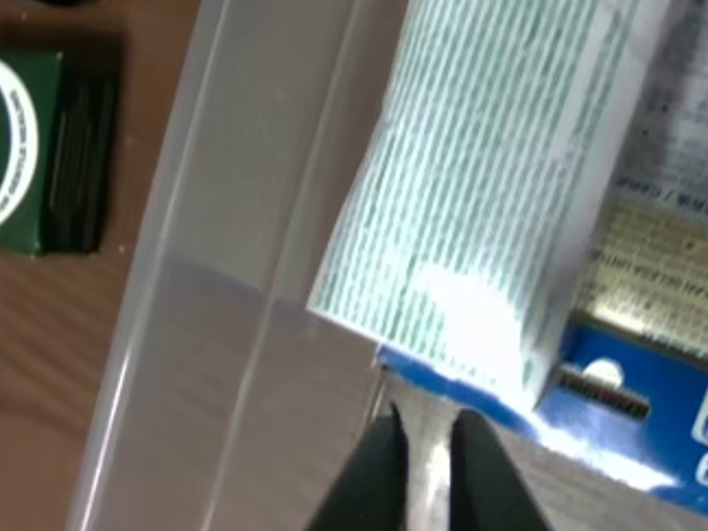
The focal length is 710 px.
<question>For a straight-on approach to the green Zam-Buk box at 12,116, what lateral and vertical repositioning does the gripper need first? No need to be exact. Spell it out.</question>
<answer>Five inches left / zero inches up</answer>
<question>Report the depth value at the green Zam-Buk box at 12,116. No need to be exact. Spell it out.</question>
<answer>Eight inches</answer>
